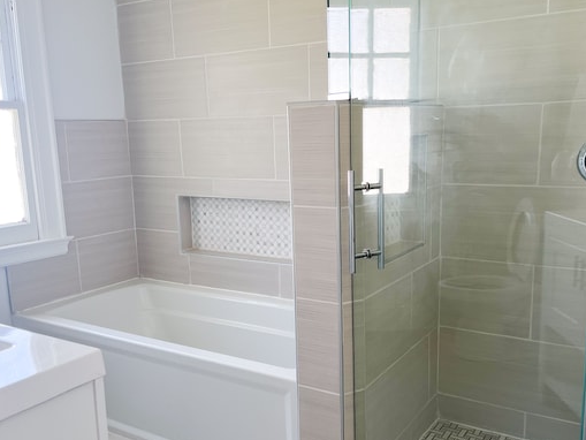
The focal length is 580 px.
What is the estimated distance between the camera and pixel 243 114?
2868mm

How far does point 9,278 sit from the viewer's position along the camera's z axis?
9.10 feet

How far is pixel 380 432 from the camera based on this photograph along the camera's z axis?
2.02 metres

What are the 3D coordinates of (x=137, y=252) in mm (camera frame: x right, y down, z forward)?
(-922, 195, 3415)

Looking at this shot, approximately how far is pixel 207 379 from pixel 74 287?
3.98ft

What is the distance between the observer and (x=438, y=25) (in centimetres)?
221

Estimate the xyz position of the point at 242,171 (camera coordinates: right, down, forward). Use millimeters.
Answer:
(-256, -247, 2928)

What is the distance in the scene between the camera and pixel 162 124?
10.4 feet

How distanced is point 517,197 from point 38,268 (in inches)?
89.1

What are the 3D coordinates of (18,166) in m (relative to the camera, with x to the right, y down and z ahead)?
(-1.34, -0.26, 2.80)

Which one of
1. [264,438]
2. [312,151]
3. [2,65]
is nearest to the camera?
[312,151]

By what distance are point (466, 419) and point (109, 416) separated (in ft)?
5.07

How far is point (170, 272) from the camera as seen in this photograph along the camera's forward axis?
3.30 metres

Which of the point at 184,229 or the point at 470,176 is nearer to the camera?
the point at 470,176

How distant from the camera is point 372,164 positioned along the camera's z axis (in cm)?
189

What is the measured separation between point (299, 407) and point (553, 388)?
88 cm

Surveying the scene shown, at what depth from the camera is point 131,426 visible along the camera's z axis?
2546mm

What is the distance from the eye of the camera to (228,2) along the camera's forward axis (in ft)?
9.24

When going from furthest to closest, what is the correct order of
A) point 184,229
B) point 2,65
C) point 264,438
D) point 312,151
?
point 184,229 > point 2,65 > point 264,438 > point 312,151

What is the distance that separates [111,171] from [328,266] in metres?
1.82

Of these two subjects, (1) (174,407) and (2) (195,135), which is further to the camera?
(2) (195,135)

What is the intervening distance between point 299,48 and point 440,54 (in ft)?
2.28

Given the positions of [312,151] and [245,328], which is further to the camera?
[245,328]
